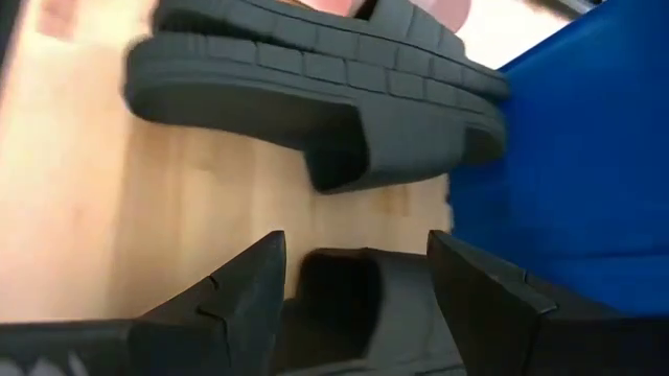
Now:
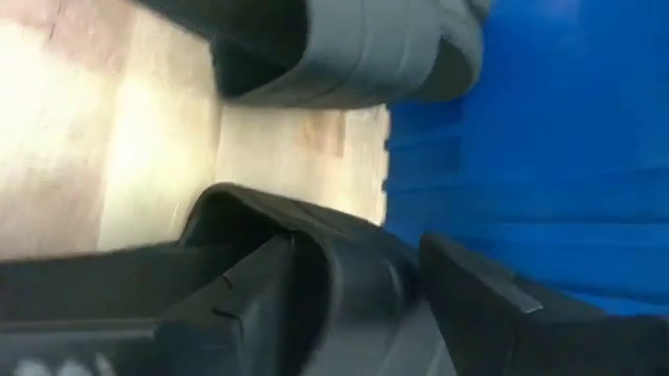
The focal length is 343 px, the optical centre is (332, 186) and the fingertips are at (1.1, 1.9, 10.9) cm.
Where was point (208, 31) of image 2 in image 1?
[302, 148]
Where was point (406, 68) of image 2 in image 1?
[444, 158]
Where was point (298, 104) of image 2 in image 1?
[371, 188]
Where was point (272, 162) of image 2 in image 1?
[355, 228]
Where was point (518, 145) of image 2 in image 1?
[555, 192]
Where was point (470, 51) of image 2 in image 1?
[493, 130]
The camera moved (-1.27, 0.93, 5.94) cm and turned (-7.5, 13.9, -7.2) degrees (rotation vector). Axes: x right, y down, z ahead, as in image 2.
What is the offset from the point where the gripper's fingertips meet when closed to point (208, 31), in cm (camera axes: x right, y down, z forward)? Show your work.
Same point in image 1: (302, 148)
Lens distortion: small
Corrected for the turn = (302, 148) rotated by (7.5, -13.9, 7.2) degrees = (221, 89)
Disparity in y = 89 - 31 = 58 px
Pixels from centre = 89 - 186 = -97 px
Depth = (focal length · move down - pixels from centre · move ahead) / disparity = (343 · 0.93 - (-97) · 5.94) / 58 = (318.99 - (-576.18)) / 58 = 895.17 / 58 = 15.4 cm
Right of the camera = (x - centre x) · depth / focal length = (208 - 332) · 15.4 / 343 = -5.6 cm
Down from the camera = (y - centre y) · depth / focal length = (31 - 186) · 15.4 / 343 = -7.0 cm
Offset = (right, down, depth) - fingertips = (-5.6, -7.0, 15.4) - (1.1, 1.9, 10.9) = (-6.7, -8.9, 4.5) cm
Between the fingers? no
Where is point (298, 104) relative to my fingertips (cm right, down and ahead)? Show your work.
Same point in image 1: (371, 188)
Lens distortion: small
Corrected for the turn = (371, 188) rotated by (7.5, -13.9, 7.2) degrees = (290, 142)
Disparity in y = 142 - 104 = 38 px
Pixels from centre = 142 - 186 = -44 px
Depth = (focal length · move down - pixels from centre · move ahead) / disparity = (343 · 0.93 - (-44) · 5.94) / 38 = (318.99 - (-261.36)) / 38 = 580.35 / 38 = 15.3 cm
Right of the camera = (x - centre x) · depth / focal length = (298 - 332) · 15.3 / 343 = -1.5 cm
Down from the camera = (y - centre y) · depth / focal length = (104 - 186) · 15.3 / 343 = -3.7 cm
Offset = (right, down, depth) - fingertips = (-1.5, -3.7, 15.3) - (1.1, 1.9, 10.9) = (-2.6, -5.6, 4.4) cm
Between the fingers? no
